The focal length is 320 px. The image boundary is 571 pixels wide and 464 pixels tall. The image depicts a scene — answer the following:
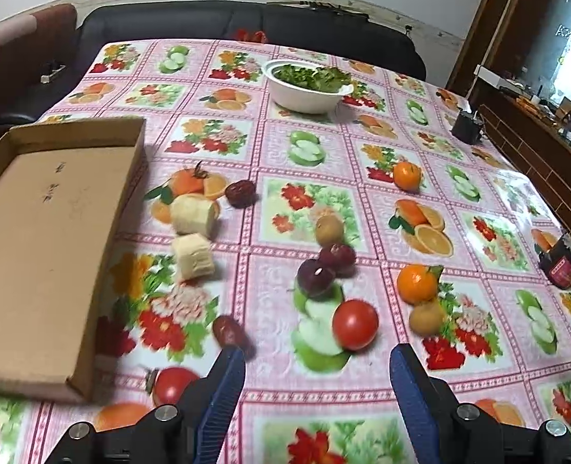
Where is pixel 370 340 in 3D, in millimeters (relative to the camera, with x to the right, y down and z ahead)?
(56, 72, 198)

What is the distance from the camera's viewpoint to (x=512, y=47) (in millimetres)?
1073

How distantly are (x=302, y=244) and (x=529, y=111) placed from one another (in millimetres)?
1234

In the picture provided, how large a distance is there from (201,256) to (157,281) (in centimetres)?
4.3

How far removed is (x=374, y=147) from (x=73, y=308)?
418 mm

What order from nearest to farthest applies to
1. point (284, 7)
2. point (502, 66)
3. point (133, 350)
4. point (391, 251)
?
point (133, 350), point (391, 251), point (502, 66), point (284, 7)

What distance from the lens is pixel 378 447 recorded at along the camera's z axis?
0.154m

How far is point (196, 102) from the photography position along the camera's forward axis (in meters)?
0.453

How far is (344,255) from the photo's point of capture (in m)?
0.244

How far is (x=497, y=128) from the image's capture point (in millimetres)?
1116

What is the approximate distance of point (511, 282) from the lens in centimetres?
29.2

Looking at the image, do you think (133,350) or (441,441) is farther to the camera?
(133,350)

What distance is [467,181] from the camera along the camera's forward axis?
1.438 feet

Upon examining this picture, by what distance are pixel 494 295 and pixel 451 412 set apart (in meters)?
0.268

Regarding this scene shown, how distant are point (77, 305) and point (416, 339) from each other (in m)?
0.258

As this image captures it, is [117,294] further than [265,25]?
No

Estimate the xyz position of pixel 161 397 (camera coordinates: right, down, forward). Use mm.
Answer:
(-66, 83, 139)

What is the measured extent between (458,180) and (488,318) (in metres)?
0.260

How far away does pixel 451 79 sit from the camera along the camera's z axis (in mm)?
1501

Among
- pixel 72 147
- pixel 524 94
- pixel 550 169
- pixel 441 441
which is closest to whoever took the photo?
pixel 441 441

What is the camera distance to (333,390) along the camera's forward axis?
0.183 metres

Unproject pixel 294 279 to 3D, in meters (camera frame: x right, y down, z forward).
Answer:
(0.007, 0.037, 0.248)

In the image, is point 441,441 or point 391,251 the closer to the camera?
point 441,441
